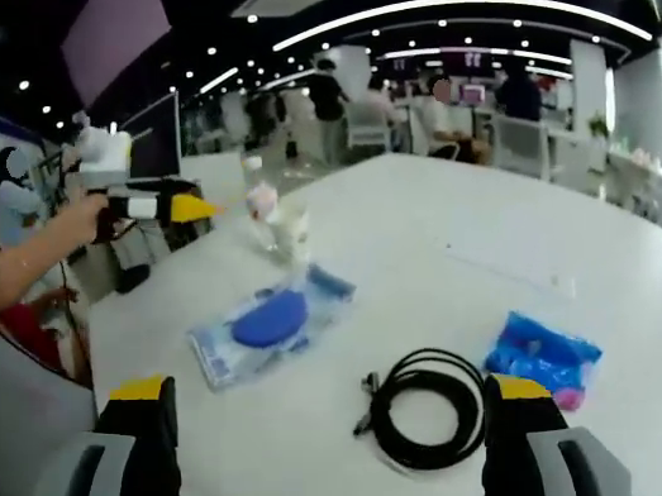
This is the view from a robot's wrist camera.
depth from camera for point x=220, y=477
16.1 cm
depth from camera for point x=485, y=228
46.0 cm
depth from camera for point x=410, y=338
28.3 cm
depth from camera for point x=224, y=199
193.3 cm
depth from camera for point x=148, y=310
39.1 cm
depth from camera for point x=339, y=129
328.3 cm
